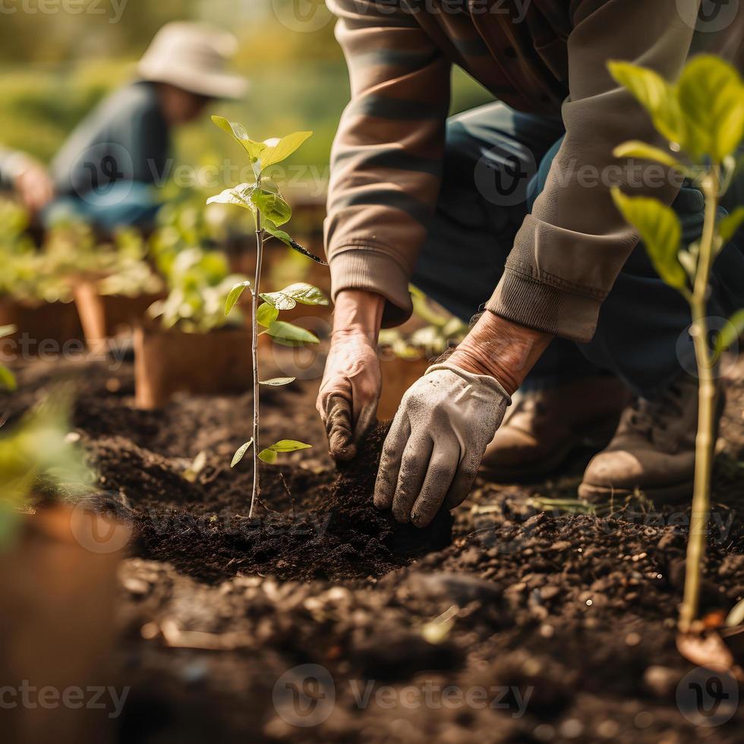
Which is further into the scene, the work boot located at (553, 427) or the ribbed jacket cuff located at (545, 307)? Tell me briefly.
The work boot, I'd say.
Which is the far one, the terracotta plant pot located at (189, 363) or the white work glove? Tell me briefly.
It would be the terracotta plant pot.
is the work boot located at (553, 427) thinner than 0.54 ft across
yes
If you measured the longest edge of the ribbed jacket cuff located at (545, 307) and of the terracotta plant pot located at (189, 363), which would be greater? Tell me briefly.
That would be the terracotta plant pot.
